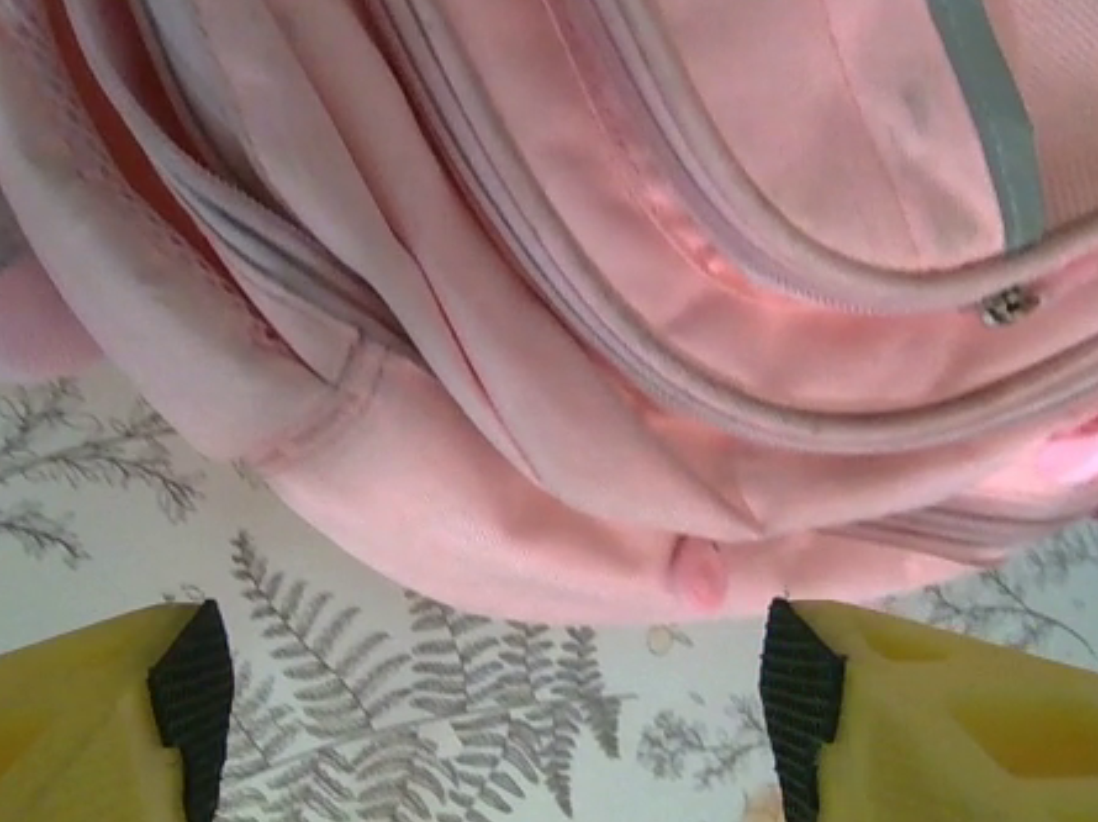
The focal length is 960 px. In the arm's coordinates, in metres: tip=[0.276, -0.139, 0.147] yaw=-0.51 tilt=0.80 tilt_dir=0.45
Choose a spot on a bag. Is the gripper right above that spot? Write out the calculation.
Bag: pixel (669, 72)
Going straight down, the gripper lands at: (182, 555)
Error right in the image ~ 0.050 m
Error up in the image ~ 0.081 m
Image right, in the arm's axes = (cos(yaw), sin(yaw)) = (cos(-0.51), sin(-0.51)) = (0.873, -0.488)
Image up, in the arm's axes = (-sin(yaw), cos(yaw)) = (0.488, 0.873)
Move = error right * image right + error up * image up = 0.050 * (0.873, -0.488) + 0.081 * (0.488, 0.873) = (0.083, 0.046) m
Goal = tip + move = (0.276, -0.139) + (0.083, 0.046) = (0.359, -0.093) m
Distance to move = sqrt(0.083**2 + 0.046**2) = 0.095 m
Lined up (within 0.02 m)? 0.095 >= 0.02, so no
